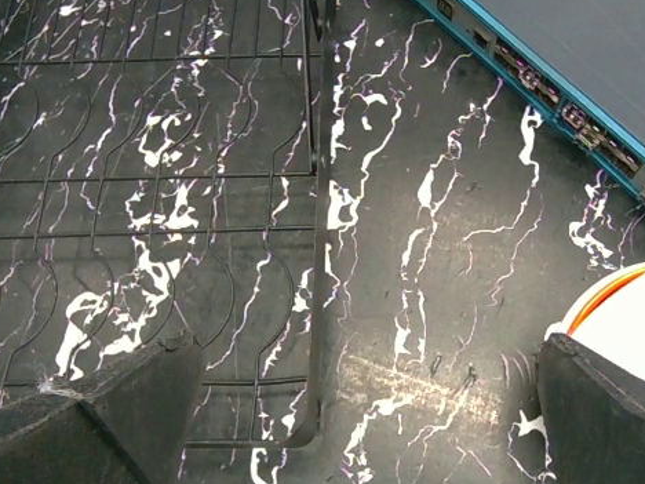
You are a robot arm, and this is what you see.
Estimate the camera's range to point 456,250.
A: 0.226 metres
B: 0.367 metres

B

How far is point 572,42 from where the picture was taken?
A: 0.097 metres
B: 0.188 metres
C: 0.364 metres
D: 0.703 metres

C

the depth at point 14,419?
A: 0.094 metres
B: 0.203 metres
C: 0.439 metres

A

Ranking point 535,192 and point 582,421 by distance from the camera, which comes out farther?
A: point 582,421
B: point 535,192

B

Straight-line distance, point 582,421 to point 14,419?
A: 0.097 metres
B: 0.618 metres
C: 0.333 metres
D: 0.180 metres

A

